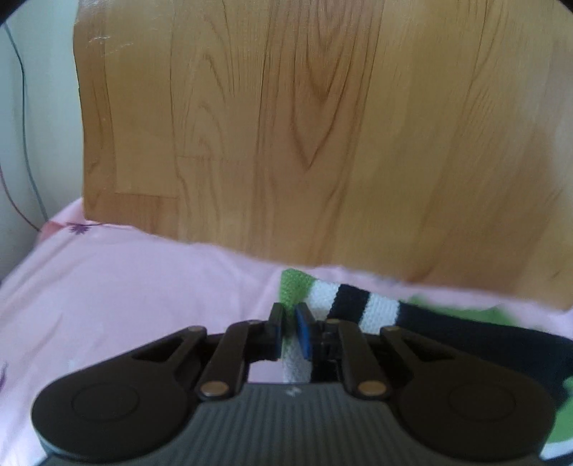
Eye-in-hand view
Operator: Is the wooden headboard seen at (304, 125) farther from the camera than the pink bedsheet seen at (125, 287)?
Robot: yes
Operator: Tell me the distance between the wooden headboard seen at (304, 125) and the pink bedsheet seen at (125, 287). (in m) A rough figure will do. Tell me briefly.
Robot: Around 0.20 metres, point to point.
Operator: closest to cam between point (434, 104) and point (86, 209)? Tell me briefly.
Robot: Point (434, 104) is nearer.
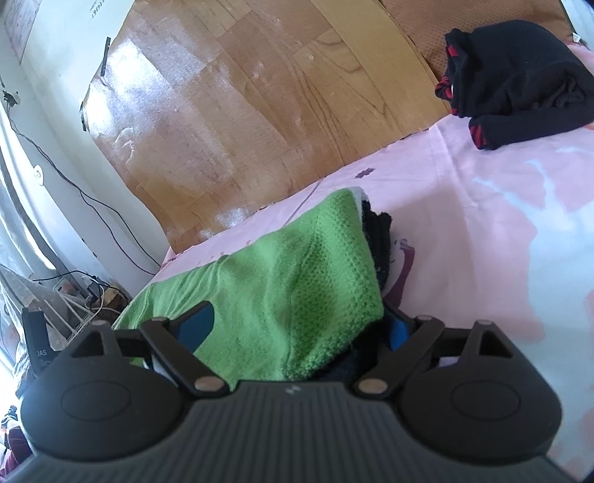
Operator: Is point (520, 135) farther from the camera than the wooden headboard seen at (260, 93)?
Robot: no
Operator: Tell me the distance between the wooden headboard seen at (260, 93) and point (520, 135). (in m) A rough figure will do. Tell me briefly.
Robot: Around 0.39 metres, point to point.
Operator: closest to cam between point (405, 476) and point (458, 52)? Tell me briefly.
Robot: Point (405, 476) is nearer.
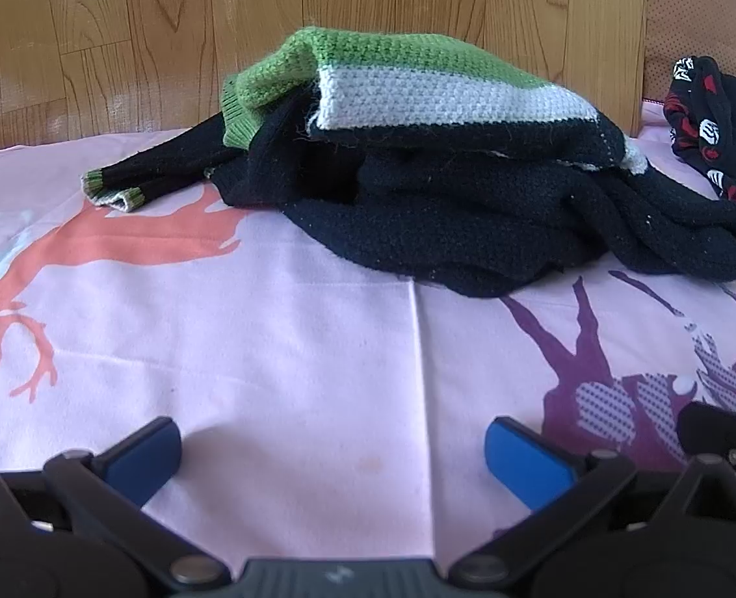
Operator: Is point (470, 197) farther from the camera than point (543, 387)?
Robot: yes
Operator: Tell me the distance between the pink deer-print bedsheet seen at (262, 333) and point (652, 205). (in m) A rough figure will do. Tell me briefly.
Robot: Around 0.21 metres, point to point.
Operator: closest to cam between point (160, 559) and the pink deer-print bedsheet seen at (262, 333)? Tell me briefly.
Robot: Point (160, 559) is nearer.
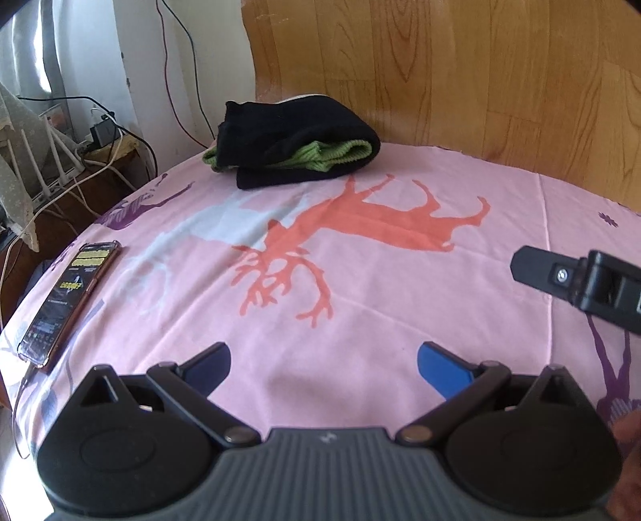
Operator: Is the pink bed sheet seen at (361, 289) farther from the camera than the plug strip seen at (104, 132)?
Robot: no
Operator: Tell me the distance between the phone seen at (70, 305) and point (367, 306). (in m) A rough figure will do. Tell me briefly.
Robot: Around 0.25 metres, point to point.
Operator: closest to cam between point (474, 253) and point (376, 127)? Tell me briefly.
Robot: Point (474, 253) is nearer.
